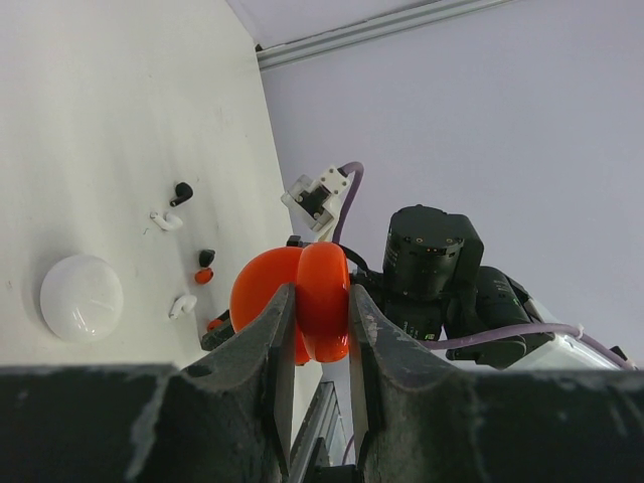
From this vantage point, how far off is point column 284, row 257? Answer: Roughly 0.170 m from the viewpoint.
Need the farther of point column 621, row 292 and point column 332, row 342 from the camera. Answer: point column 621, row 292
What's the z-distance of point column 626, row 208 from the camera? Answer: Its depth is about 0.770 m.
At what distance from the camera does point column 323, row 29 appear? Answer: Approximately 0.817 m.
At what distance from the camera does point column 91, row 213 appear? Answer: Roughly 0.250 m from the viewpoint.
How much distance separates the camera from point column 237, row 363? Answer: Maybe 0.078 m.
